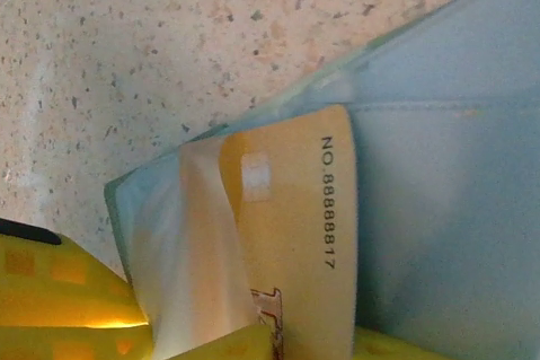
[request] Which vertical edge of the frame is the closest one to the grey-green card holder seen at [477, 203], right or left?
[reply] right
[request] Which way should the camera pan to push the grey-green card holder seen at [477, 203] further from the centre of the view, right or left?
[reply] left
